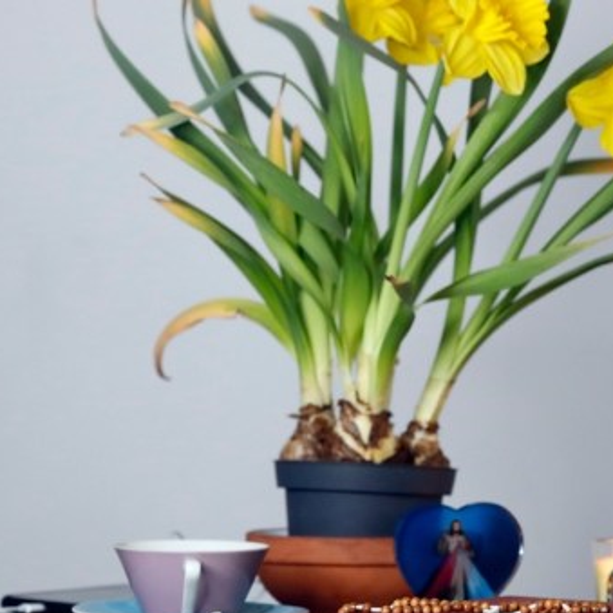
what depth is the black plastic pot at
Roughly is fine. 163 cm.
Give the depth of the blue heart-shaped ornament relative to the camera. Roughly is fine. 152 cm.
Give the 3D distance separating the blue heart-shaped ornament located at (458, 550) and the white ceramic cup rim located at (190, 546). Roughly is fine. 17 cm.
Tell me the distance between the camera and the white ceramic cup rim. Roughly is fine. 150 cm.
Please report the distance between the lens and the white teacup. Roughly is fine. 144 cm.
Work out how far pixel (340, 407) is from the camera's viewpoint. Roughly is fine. 166 cm.
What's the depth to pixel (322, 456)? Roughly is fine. 166 cm.
